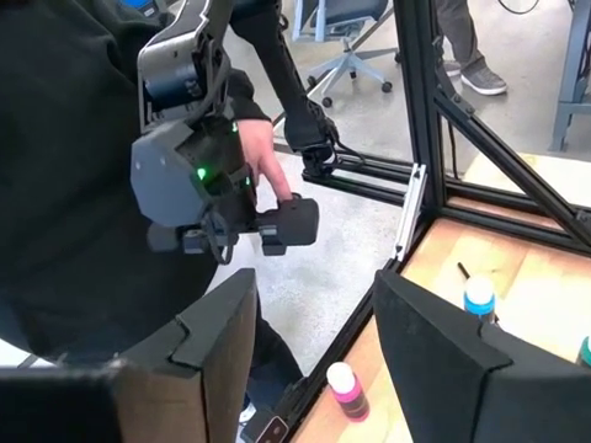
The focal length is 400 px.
Query: how far to strafe and how far to raise or lower to aim at the white cap at (x=339, y=371)
[cm] No need to be exact.
Result: right: 5 cm and down: 25 cm
Query: How far must I push the gripper forward so the fingertips line up with the white cap at (x=339, y=371)? [cm] No need to be exact.
Result: ~25 cm
